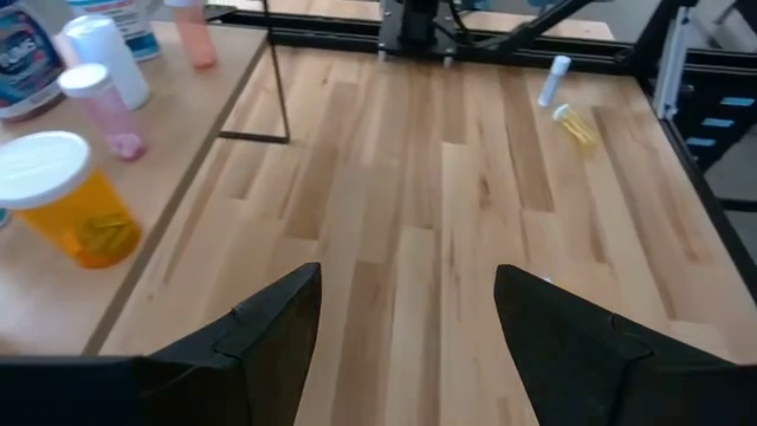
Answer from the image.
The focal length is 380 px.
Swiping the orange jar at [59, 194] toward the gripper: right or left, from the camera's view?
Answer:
right
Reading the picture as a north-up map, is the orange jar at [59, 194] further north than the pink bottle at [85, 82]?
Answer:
no
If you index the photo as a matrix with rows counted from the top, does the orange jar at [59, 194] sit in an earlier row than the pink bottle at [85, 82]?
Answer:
no
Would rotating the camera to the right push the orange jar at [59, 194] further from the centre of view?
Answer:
yes
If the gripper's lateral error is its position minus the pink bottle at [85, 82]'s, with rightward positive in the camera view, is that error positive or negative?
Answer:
positive
